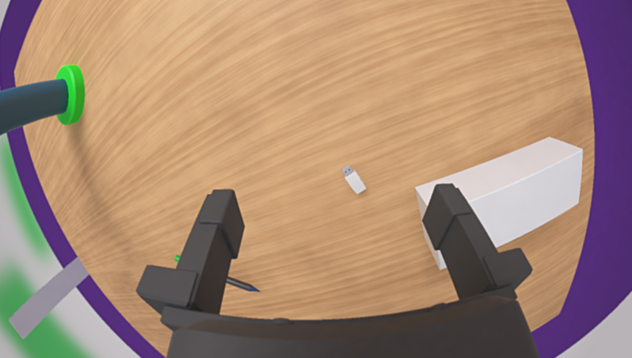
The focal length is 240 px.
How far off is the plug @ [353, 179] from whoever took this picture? 20.0 centimeters
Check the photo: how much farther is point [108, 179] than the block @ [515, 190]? 10.6 centimeters
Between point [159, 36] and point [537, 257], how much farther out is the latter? 3.8 centimeters
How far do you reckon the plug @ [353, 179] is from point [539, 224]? 18.2 centimeters
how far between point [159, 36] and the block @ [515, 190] 34.9 centimeters
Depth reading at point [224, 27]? 17.0 centimeters
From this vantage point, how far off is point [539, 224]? 14.6 centimeters
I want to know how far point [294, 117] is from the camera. 19.4 centimeters
